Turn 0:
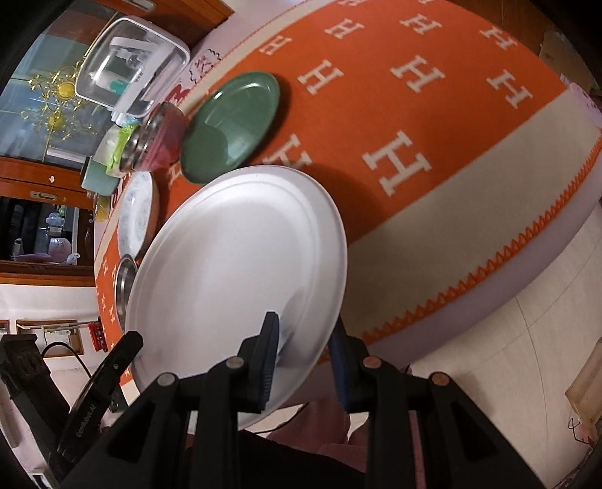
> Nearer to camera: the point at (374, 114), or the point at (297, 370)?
Going with the point at (297, 370).
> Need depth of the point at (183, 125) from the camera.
Roughly 10.8 inches.
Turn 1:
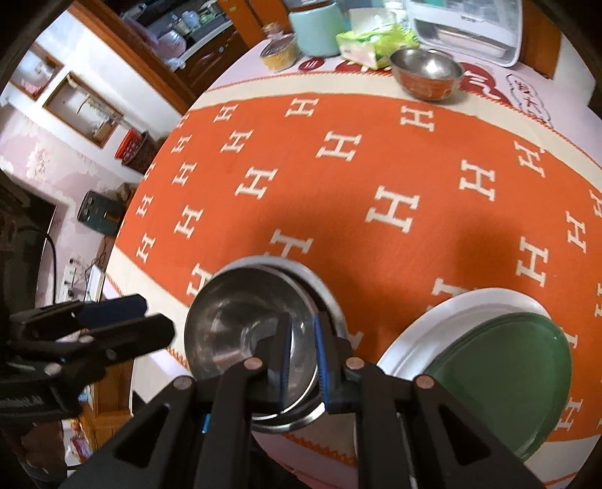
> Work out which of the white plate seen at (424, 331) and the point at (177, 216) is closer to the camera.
Looks like the white plate seen at (424, 331).
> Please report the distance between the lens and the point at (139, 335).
3.4 inches from the camera.
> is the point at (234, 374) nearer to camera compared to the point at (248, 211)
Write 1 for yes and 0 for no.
1
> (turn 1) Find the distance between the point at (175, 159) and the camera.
Around 15.1 inches.
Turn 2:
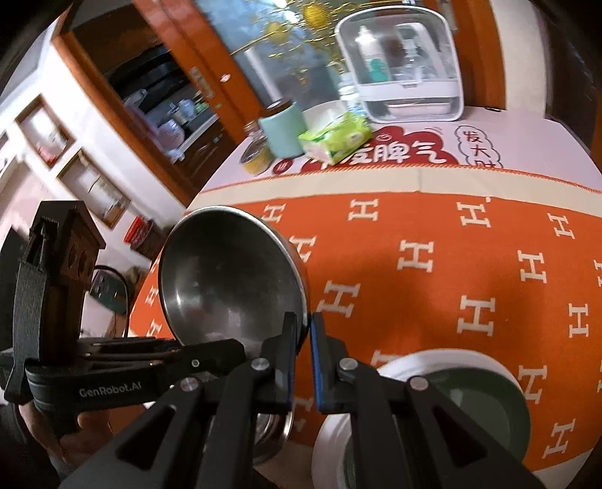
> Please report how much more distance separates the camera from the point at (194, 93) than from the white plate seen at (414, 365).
58.1 inches more distance.
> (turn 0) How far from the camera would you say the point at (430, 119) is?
Maybe 6.0 inches.
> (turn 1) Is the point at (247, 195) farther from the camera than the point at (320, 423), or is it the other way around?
The point at (247, 195) is more distant.
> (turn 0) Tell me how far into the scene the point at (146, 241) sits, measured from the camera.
The depth is 11.8 inches.
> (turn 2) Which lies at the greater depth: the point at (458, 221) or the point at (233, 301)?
That's the point at (458, 221).
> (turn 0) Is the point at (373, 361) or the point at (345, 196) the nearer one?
The closer one is the point at (373, 361).
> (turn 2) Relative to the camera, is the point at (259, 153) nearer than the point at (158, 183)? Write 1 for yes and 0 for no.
1
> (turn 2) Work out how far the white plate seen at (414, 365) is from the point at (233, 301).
About 7.0 inches, straight-line.
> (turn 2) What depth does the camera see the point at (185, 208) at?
53.4 inches or so.
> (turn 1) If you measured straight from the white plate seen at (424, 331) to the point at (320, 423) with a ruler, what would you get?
That's roughly 5.2 inches.
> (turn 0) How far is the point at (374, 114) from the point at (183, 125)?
Best guess: 10.8 inches.
